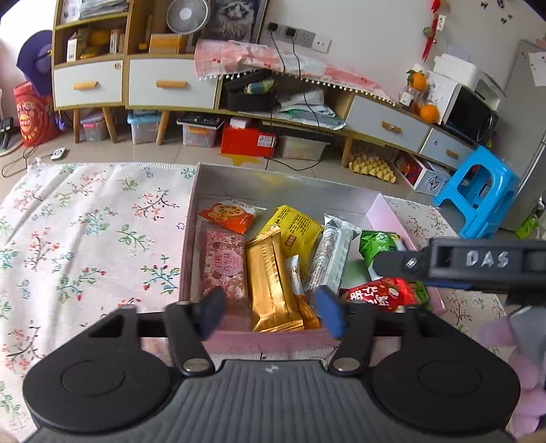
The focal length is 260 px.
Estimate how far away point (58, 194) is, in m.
0.244
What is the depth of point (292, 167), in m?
1.067
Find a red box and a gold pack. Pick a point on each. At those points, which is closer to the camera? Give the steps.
Red box: pixel (247, 140), depth ≈ 100.9 cm
Gold pack: pixel (271, 286), depth ≈ 19.4 cm
Compare the depths: 19.4 < 100.9
Answer: gold pack
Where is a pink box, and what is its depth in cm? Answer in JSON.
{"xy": [266, 336], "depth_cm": 15.6}
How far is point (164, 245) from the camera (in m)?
0.237
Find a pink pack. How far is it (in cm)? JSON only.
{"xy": [224, 269], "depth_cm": 20.2}
